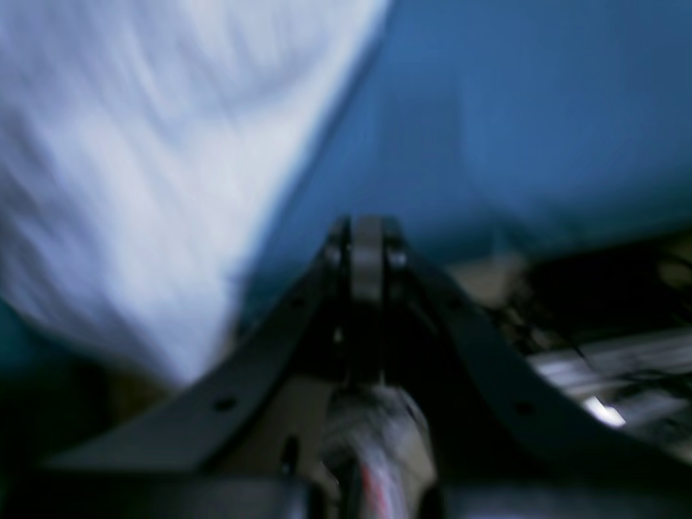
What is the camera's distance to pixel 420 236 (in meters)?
0.178

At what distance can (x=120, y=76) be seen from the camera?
9.92 inches

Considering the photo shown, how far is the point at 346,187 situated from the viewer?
19.2cm

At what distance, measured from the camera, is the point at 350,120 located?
19.4 centimetres

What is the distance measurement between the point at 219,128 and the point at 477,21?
5.57 inches

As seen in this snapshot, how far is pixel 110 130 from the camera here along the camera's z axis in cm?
24.9

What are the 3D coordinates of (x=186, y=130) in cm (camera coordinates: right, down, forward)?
(-8.9, -7.3, 22.9)

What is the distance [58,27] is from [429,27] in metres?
0.252

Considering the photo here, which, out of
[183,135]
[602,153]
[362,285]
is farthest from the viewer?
[183,135]

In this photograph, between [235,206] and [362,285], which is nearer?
[362,285]

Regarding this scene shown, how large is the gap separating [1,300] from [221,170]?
0.179 m

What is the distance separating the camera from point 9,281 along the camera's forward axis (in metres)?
0.263

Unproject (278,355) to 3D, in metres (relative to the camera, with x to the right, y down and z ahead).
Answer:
(-0.012, 0.017, 0.070)

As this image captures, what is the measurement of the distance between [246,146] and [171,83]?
2.71 inches

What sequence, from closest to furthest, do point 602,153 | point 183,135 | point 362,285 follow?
point 362,285, point 602,153, point 183,135

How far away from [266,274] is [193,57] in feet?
0.442

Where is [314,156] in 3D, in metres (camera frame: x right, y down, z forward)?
(-0.015, -0.051, 0.199)

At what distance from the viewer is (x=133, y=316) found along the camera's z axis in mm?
225

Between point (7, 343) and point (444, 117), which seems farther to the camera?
point (7, 343)

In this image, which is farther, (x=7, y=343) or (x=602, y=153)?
(x=7, y=343)

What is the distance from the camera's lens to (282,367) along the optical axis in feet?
0.222

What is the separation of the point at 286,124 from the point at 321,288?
0.141m

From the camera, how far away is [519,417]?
2.07 inches
